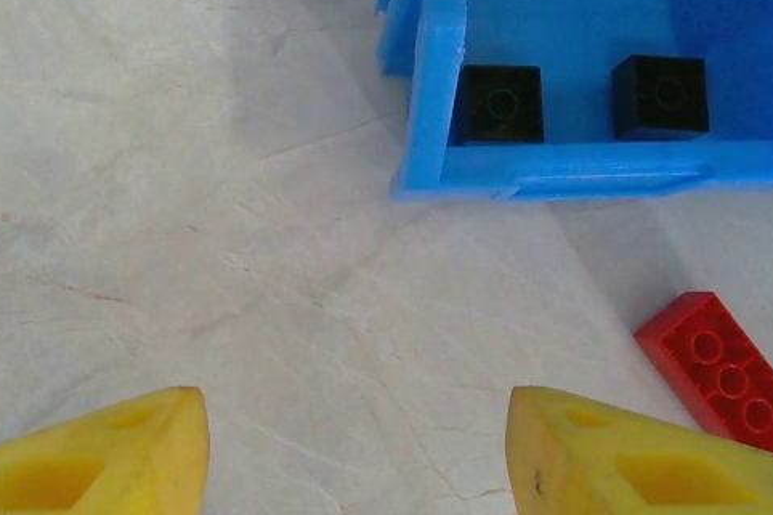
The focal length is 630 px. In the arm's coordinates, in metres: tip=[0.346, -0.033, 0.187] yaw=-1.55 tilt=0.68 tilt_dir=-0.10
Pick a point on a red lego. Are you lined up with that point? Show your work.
Red lego: at (701, 350)
Going straight down, the gripper lands at: (316, 362)
Gap right in the picture ≈ 0.152 m
Gap up in the picture ≈ 0.003 m
Picture right, in the arm's axes = (cos(yaw), sin(yaw)) = (cos(-1.55), sin(-1.55)) = (0.021, -1.000)
Picture up, in the arm's axes = (-sin(yaw), cos(yaw)) = (1.000, 0.021)
Move = gap right · picture right + gap up · picture up = 0.152 · (0.021, -1.000) + 0.003 · (1.000, 0.021) = (0.006, -0.152) m
Goal = tip + move = (0.346, -0.033) + (0.006, -0.152) = (0.352, -0.185) m
Length of the move = √(0.006² + (-0.152)²) = 0.152 m
Lined up (within 0.02 m)? 0.152 ≥ 0.02, so no
